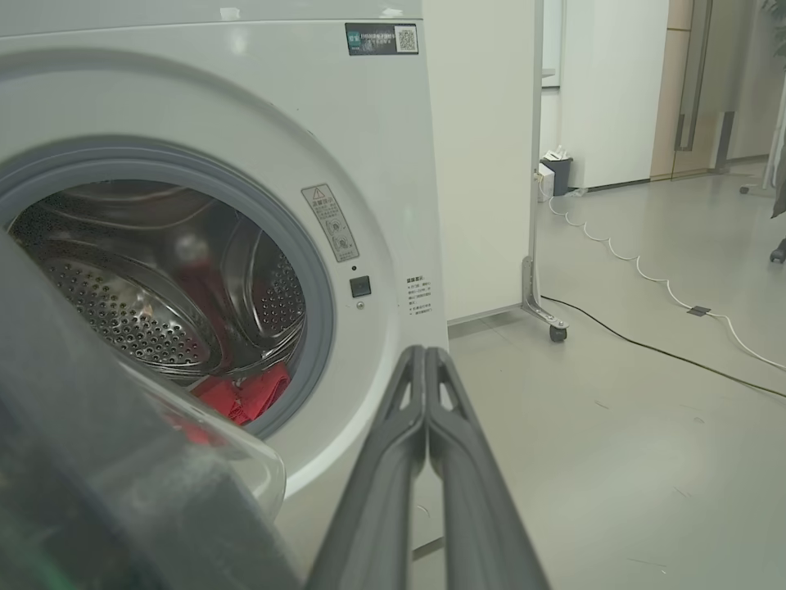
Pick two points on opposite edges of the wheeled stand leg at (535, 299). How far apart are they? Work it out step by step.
True size: about 22.2 cm
Edge pixels: (522, 274), (559, 342)
Size in the image = sqrt((559 - 522)^2 + (342 - 274)^2) = 77 px
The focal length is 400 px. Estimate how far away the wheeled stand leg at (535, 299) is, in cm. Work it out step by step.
Distance = focal length * true size / size in the image = 400 * 22.2 / 77 = 115.3 cm
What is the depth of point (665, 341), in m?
1.052
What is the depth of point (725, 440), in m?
0.736
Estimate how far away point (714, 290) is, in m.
1.295
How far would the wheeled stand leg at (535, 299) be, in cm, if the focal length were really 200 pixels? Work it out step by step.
Distance = focal length * true size / size in the image = 200 * 22.2 / 77 = 57.7 cm
